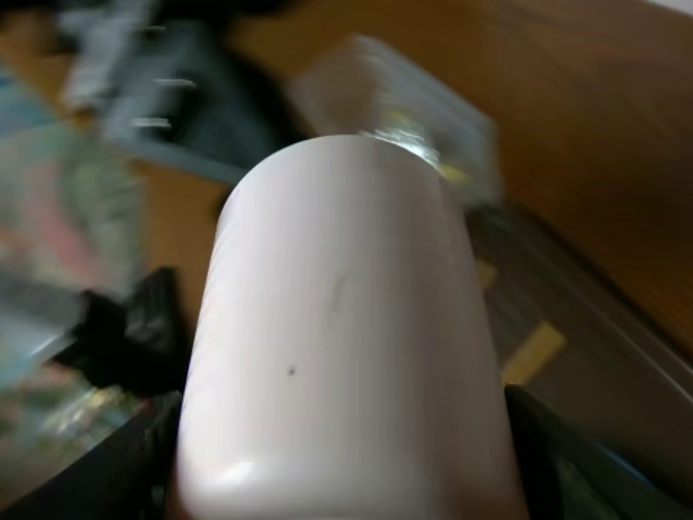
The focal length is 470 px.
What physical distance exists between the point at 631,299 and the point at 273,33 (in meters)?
0.790

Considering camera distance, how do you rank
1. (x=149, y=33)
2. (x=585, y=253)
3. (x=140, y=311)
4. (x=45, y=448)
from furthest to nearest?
(x=45, y=448), (x=140, y=311), (x=585, y=253), (x=149, y=33)

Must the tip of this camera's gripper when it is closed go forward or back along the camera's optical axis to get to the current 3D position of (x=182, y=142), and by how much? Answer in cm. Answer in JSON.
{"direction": "forward", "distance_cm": 11.0}

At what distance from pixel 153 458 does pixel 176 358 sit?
1.861ft

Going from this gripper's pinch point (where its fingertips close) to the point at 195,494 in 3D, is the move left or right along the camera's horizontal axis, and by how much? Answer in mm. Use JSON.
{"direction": "left", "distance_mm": 18}

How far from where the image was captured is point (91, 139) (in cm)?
93.2

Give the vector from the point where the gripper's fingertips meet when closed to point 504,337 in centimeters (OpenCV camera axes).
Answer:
(14.8, 3.6, 33.9)

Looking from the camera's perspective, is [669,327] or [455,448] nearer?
[455,448]

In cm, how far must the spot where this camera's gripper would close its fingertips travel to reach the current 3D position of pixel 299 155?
5.8

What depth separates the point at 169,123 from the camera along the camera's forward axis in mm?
203

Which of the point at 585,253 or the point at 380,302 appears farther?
the point at 585,253

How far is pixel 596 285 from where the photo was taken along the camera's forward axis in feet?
1.373

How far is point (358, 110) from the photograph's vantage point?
2.364 ft

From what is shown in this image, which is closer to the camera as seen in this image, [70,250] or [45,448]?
[70,250]

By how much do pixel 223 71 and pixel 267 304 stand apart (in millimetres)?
149

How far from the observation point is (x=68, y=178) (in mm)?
956

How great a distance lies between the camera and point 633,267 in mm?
419

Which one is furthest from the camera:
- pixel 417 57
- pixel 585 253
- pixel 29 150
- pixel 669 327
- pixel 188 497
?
pixel 29 150

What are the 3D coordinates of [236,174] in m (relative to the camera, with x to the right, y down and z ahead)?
(-0.048, -0.038, 0.203)

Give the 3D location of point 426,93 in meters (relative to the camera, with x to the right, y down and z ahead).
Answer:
(0.095, -0.200, 0.563)

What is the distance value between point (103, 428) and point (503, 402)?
174.3 centimetres

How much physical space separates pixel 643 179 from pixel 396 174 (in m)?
0.456

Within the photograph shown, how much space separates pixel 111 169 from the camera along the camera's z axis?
38.71 inches

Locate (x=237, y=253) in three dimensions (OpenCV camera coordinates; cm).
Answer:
(-2.2, -0.1, 9.4)

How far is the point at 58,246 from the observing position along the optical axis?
1.031 metres

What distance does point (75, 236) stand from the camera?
1.034 meters
